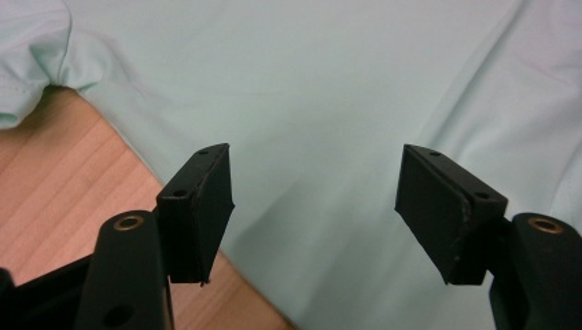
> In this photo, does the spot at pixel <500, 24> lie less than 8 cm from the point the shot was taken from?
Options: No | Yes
No
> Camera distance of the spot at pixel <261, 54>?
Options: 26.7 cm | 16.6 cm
16.6 cm
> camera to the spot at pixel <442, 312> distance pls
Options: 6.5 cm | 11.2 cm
11.2 cm
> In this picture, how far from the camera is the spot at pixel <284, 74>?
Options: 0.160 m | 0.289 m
0.160 m
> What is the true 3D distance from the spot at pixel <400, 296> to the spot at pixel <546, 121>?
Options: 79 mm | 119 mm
119 mm
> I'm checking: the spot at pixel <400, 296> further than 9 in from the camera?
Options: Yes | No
No
